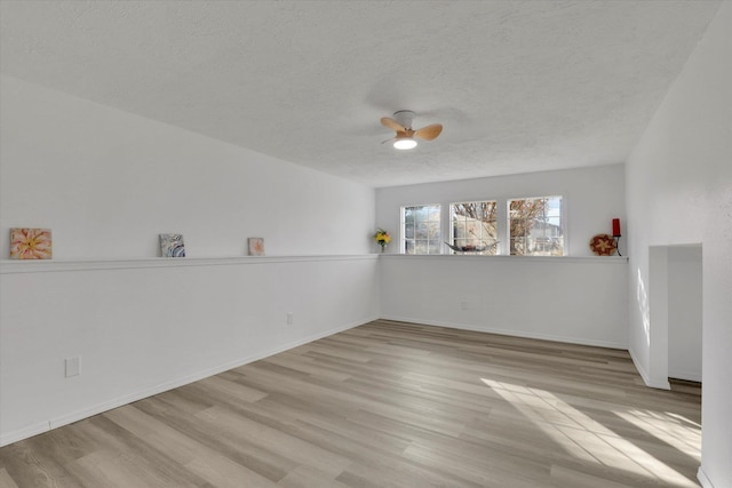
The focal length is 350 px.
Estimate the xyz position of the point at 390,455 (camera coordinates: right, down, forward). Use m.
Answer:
(0.15, 1.28, 2.10)

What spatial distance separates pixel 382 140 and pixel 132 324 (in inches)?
112

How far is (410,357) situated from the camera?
159 inches

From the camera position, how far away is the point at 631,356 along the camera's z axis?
404 cm

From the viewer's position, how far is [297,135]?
3.54m

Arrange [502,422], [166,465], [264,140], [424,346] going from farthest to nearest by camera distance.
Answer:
[424,346] > [264,140] > [502,422] > [166,465]

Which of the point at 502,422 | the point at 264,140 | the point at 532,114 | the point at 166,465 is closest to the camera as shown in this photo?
the point at 166,465

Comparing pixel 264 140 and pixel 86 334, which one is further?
pixel 264 140

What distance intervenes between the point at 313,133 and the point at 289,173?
1295 millimetres

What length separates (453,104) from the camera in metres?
2.79

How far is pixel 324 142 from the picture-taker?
3.76m

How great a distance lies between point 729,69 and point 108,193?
3944 millimetres

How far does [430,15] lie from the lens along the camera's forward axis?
173cm

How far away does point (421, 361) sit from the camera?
3.88 meters

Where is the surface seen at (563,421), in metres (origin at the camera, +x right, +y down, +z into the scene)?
(1.43, 1.28, 2.52)

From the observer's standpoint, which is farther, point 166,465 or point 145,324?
point 145,324

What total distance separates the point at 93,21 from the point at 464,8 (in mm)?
1877

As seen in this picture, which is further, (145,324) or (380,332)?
(380,332)

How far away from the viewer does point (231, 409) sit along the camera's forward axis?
107 inches

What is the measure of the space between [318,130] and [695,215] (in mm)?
2884

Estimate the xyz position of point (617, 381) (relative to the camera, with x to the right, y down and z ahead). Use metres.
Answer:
(2.37, 1.30, 3.29)

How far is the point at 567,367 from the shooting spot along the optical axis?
12.1 feet

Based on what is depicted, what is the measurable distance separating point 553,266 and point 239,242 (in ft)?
13.6
